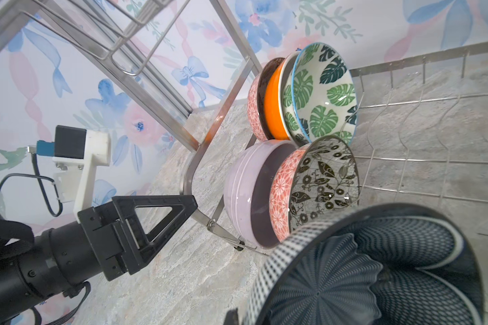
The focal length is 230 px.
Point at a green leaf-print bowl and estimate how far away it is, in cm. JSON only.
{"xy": [322, 93], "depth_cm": 31.7}
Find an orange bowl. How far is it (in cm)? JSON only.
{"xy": [272, 109], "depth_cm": 26.3}
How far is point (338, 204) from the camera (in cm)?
25.7
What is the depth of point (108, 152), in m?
0.257
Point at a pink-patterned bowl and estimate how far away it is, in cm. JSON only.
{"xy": [252, 104], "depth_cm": 28.1}
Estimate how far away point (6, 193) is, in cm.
48.4
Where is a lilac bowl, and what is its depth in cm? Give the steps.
Pixel: (243, 187)
Edge pixels: (246, 241), (265, 141)
Span in pixels = sqrt((265 - 246)**2 + (241 - 141)**2) = 102 px
Real span ~ 9.7 cm
Distance from the camera = focal length * real span / span in pixels = 230 * 9.7 / 102 = 21.9 cm
